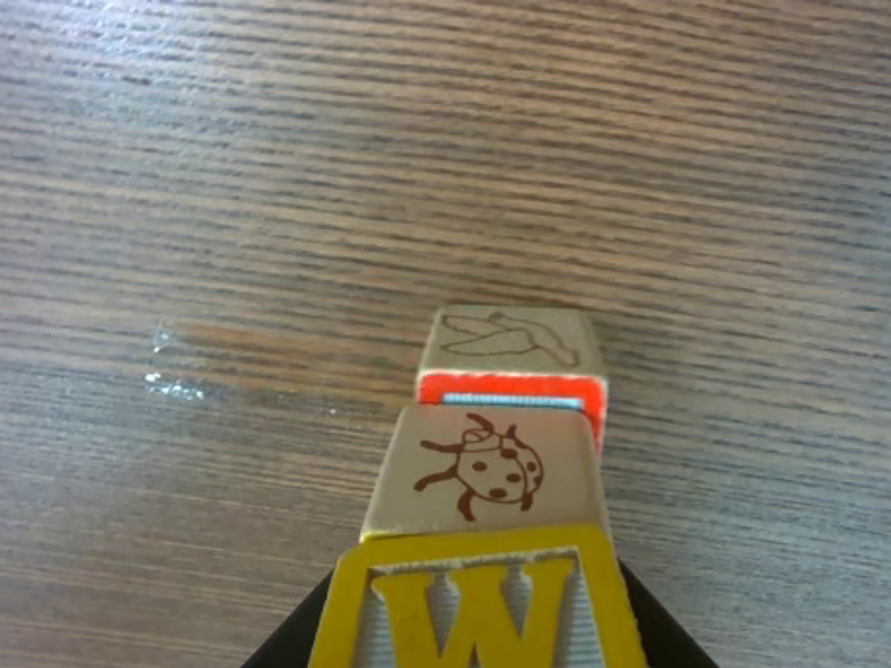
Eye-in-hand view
Question: Along the direction of approach, how far does the bird cube at pixel (510, 353) lie ahead of the tips (millimetres)?
Answer: 22 millimetres

Question: how far is the ladybug drawing at pixel (496, 469) off the gripper centerline, left or right (millimetres)?
Answer: right by 2 millimetres

Question: Let me know the depth of the ladybug drawing at pixel (496, 469).
A. 84 millimetres
B. 179 millimetres
Answer: A

Question: Move the end effector until it points at the bird cube at pixel (510, 353) — how far in each direction, sideways and vertical?
A. right by 4 millimetres; down by 28 millimetres
B. right by 4 millimetres; up by 28 millimetres
Answer: B

Question: Vertically, in the gripper's view, how far is the ladybug drawing at pixel (496, 469) from the jaws' center line?
A. up by 22 millimetres
B. down by 22 millimetres
Answer: A

